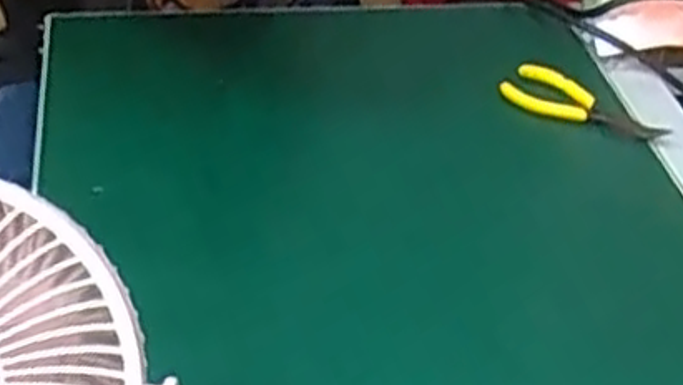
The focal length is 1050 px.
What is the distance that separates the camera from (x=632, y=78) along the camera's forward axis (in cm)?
77.0

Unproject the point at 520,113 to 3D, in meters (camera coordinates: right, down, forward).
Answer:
(0.125, -0.055, 0.730)

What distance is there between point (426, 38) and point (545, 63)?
91 mm

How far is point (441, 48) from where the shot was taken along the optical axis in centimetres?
77.5

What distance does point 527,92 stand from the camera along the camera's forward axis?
0.736 metres

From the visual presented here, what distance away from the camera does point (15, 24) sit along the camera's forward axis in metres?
1.033

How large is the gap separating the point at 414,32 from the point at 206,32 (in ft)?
0.517

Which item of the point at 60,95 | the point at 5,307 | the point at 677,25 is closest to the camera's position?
the point at 5,307

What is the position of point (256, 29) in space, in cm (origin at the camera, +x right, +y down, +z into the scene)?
(-6.5, -12.5, 80.8)

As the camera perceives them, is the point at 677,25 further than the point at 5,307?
Yes

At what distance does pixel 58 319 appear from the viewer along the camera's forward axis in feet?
1.223

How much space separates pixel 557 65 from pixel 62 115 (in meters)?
0.353

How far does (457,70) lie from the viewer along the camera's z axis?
0.754m

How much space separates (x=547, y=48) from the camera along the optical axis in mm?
784

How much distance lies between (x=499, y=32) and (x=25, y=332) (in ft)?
1.681

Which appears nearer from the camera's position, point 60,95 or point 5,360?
point 5,360

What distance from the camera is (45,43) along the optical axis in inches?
30.39

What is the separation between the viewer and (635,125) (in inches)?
28.50

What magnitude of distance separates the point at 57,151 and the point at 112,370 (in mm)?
306

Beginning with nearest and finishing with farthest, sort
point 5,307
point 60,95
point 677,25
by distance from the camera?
point 5,307 → point 60,95 → point 677,25

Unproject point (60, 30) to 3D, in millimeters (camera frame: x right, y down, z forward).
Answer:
(-206, -119, 781)

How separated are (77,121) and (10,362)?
1.101 feet
